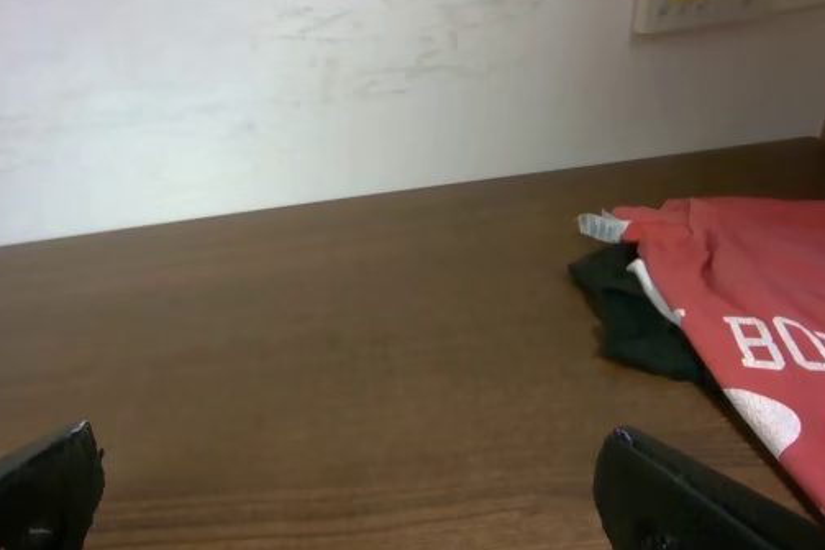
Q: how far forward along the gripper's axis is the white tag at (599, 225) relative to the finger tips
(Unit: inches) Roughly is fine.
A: 14
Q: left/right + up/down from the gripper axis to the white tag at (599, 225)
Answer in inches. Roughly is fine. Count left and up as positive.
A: [-8, -4]
